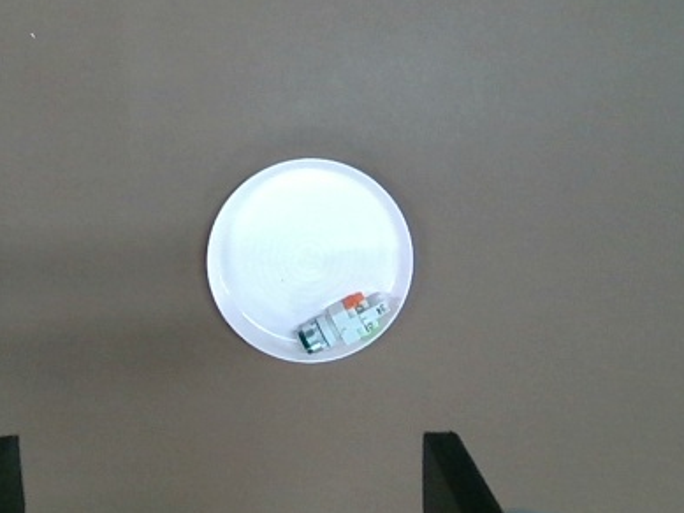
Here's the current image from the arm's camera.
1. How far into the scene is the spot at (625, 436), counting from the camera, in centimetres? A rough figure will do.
That's 69 cm.
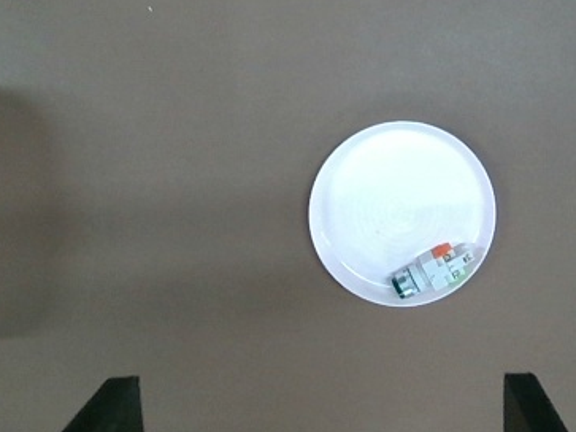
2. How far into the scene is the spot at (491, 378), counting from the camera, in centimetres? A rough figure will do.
That's 63 cm.
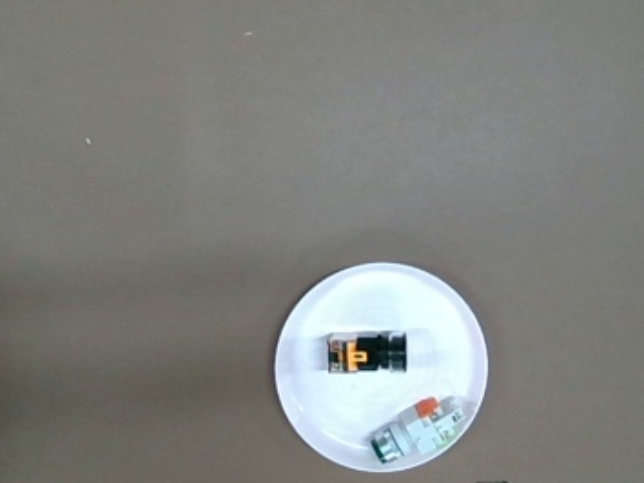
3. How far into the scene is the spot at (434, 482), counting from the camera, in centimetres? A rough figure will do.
That's 64 cm.
